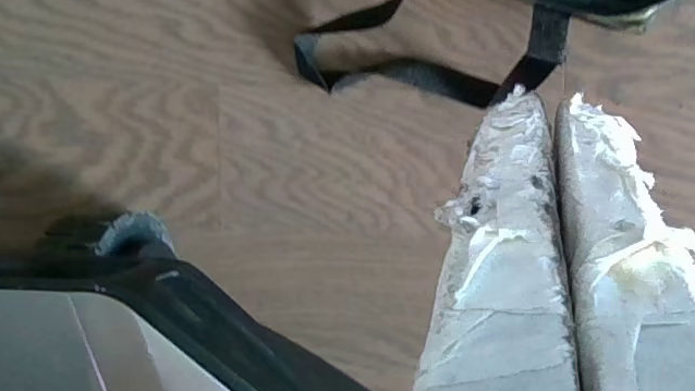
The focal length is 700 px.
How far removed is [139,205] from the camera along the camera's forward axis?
67.8 cm

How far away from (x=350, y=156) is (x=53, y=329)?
0.925ft

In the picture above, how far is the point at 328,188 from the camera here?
2.077ft

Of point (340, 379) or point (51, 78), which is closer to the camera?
point (340, 379)

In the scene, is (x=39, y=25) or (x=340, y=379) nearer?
(x=340, y=379)

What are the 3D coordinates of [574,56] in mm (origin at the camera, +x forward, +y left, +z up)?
(565, -190, 118)

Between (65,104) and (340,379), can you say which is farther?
(65,104)

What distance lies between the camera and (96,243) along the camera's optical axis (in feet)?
1.833

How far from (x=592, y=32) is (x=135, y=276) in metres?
0.391

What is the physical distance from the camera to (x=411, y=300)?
0.630 metres

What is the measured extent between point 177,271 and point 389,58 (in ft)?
0.843

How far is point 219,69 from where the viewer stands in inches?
25.27

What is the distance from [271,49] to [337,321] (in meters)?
0.248

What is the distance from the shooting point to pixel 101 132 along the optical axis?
67.7 cm

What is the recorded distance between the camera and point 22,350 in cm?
42.1

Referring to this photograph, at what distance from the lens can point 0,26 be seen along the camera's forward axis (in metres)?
0.685

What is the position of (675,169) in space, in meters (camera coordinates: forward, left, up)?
(0.557, -0.277, 0.021)

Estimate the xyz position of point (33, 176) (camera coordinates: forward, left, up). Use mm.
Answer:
(698, 278, 18)

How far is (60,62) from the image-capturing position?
67.6 cm

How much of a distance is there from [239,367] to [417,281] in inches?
9.53

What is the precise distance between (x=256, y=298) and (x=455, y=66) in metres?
0.275
